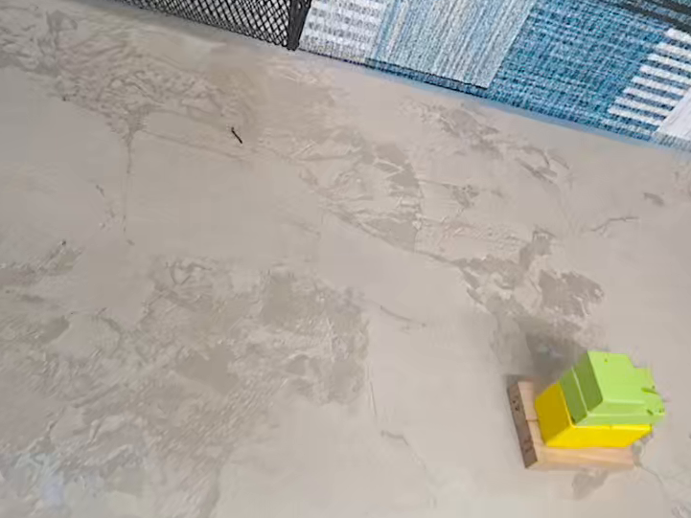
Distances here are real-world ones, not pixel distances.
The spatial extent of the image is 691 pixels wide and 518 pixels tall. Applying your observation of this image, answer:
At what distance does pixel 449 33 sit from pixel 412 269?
246mm

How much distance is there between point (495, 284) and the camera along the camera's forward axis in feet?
1.617

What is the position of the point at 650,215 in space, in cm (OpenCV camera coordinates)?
(28.8, -4.0, 60.2)

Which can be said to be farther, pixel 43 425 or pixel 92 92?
pixel 92 92

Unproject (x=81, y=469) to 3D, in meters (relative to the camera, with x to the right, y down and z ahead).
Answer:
(-0.133, 0.098, 0.338)

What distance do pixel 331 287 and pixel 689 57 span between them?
45.2 cm

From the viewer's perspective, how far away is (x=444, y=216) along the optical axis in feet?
1.685

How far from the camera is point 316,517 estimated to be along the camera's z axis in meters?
0.361

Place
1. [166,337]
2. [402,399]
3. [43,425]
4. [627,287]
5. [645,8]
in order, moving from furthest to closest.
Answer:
[645,8]
[627,287]
[402,399]
[166,337]
[43,425]

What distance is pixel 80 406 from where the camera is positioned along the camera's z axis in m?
0.353

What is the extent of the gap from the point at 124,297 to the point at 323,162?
185 mm

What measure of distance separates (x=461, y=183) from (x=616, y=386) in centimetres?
21.9

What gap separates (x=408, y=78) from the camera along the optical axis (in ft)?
2.048

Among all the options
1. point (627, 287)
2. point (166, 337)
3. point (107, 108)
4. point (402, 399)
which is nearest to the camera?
point (166, 337)

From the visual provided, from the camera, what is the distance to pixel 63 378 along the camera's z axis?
358 millimetres

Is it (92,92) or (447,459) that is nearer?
(447,459)

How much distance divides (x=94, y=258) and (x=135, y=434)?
10.7cm

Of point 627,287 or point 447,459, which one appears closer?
point 447,459

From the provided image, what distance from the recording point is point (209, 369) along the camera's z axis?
15.20 inches

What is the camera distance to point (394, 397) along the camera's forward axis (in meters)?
0.414

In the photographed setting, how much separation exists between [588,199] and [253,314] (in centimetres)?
34.1

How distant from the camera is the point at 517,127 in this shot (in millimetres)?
612

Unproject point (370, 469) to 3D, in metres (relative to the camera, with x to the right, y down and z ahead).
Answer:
(0.014, 0.113, 0.386)
